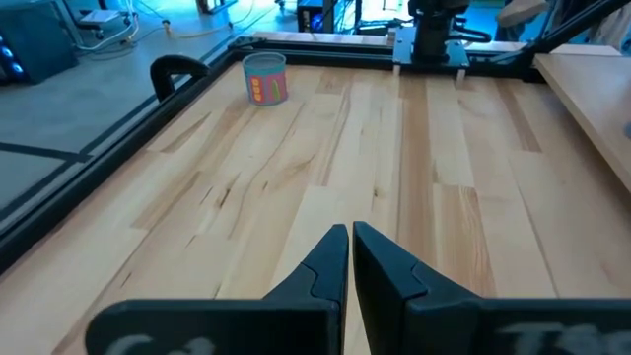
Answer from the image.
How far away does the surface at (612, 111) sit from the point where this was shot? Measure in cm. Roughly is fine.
Somewhere near 36 centimeters.
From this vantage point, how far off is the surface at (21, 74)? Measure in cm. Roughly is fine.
About 260 centimeters.
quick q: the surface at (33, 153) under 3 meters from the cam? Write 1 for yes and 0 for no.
1
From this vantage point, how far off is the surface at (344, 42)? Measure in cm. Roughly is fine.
Roughly 67 centimeters from the viewpoint.
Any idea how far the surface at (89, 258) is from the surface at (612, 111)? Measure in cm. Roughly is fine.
My estimate is 57 centimeters.
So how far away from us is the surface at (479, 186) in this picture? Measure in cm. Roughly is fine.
34 centimeters, roughly.
